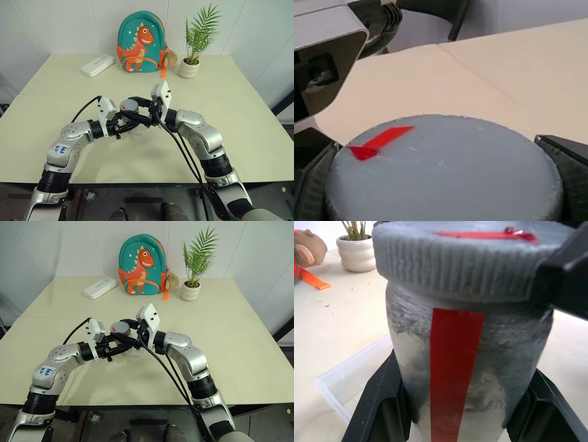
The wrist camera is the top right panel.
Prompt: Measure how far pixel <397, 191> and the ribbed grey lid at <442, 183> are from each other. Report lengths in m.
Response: roughly 0.009 m

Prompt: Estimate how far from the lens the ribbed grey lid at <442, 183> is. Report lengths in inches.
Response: roughly 3.3 in

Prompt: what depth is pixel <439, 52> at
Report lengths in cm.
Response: roughly 64.4 cm

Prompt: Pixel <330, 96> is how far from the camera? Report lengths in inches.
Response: roughly 5.3 in

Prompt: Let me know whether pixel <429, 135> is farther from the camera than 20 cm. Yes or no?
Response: no

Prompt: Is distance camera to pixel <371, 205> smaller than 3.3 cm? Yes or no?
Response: no

